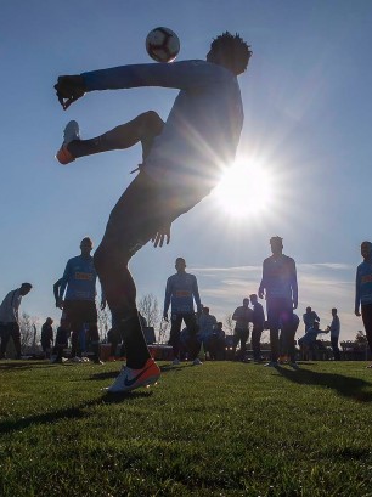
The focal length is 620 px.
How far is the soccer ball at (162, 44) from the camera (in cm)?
495.3
